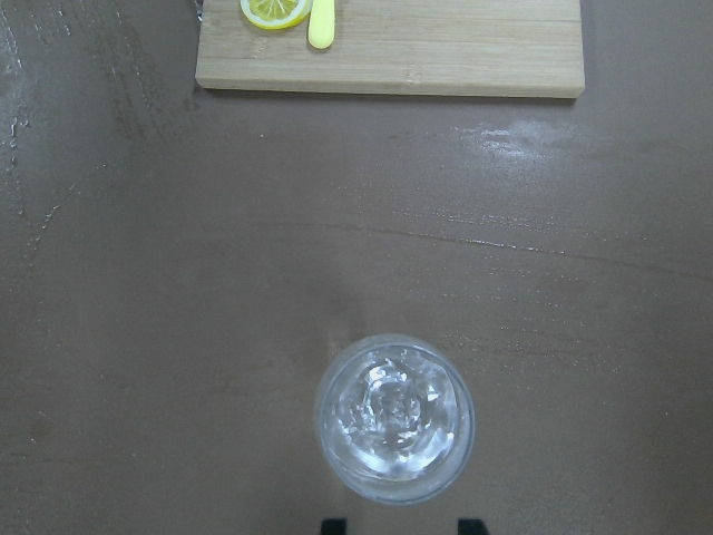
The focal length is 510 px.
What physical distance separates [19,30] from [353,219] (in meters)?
0.353

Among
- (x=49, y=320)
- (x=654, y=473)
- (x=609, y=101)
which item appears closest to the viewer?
(x=654, y=473)

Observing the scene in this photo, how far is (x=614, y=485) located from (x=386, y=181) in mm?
292

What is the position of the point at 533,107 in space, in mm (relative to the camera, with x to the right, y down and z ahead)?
(151, -136, 443)

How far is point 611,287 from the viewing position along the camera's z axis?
41.2 cm

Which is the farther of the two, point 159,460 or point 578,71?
point 578,71

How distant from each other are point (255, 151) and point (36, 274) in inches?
8.09

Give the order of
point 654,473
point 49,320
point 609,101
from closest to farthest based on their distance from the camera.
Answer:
1. point 654,473
2. point 49,320
3. point 609,101

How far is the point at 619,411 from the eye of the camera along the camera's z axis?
392mm

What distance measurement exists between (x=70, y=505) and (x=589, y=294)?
430 mm

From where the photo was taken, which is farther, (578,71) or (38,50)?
(38,50)

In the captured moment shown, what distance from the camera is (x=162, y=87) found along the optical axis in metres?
0.452

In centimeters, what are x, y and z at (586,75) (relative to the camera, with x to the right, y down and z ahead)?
(19.9, -16.6, 44.8)

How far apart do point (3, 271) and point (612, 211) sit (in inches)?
19.75

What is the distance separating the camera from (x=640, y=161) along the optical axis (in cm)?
43.2

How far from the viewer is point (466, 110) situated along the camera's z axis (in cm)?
44.3

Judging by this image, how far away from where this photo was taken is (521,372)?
39.9 centimetres

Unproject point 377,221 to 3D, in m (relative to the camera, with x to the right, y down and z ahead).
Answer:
(0.016, -0.037, 0.425)

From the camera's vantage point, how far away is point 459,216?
1.394 feet

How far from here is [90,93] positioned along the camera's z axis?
1.481 feet

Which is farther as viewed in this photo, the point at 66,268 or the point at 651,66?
the point at 651,66

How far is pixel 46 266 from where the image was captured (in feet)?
1.381

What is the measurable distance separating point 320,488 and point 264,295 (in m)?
0.153
